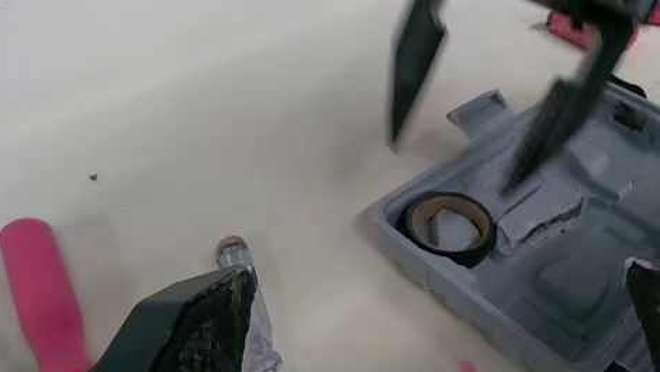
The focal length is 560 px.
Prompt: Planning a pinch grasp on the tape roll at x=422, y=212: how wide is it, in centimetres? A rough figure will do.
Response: Something like 4 cm.

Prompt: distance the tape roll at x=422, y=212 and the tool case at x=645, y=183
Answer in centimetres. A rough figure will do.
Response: roughly 12 cm

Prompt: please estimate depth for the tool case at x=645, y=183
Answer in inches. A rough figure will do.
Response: I'd say 11 in.

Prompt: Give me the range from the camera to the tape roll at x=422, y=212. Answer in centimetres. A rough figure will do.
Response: 25 cm, roughly.

